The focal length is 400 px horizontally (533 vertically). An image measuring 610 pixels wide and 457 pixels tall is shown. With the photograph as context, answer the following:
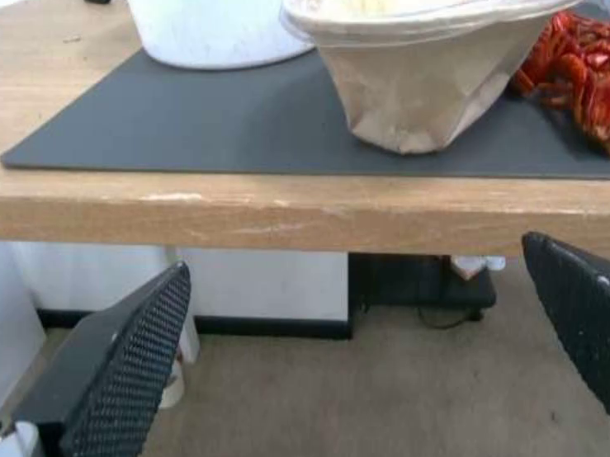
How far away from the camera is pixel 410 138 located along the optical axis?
0.212 meters

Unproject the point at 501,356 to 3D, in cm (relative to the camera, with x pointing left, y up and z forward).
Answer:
(-53.3, -26.1, 108.0)

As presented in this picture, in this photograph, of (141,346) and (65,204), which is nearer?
(141,346)

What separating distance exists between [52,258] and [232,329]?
524 millimetres

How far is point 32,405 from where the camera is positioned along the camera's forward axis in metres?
0.072

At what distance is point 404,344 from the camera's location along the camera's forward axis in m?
1.129

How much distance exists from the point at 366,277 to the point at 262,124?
3.337 ft

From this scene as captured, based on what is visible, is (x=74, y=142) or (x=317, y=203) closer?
(x=317, y=203)

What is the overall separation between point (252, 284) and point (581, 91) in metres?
0.997

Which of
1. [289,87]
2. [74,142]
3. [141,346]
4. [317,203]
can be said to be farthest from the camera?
[289,87]

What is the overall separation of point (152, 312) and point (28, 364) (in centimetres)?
138.0

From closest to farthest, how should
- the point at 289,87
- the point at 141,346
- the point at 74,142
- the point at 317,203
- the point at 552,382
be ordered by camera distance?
the point at 141,346
the point at 317,203
the point at 74,142
the point at 289,87
the point at 552,382

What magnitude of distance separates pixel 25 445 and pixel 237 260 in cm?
107.9

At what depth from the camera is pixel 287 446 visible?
947 millimetres

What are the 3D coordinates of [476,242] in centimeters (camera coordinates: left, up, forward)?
(-8.3, -0.5, 19.3)

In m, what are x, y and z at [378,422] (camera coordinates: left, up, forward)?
(-0.178, -0.350, 0.971)

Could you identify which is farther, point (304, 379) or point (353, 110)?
point (304, 379)

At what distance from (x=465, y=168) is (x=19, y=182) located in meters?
0.244

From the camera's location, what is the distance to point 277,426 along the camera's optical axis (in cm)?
98.5

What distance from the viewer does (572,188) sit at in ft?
0.639

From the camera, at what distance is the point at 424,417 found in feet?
3.194

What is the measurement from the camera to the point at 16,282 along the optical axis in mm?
1152

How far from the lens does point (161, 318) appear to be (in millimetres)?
101
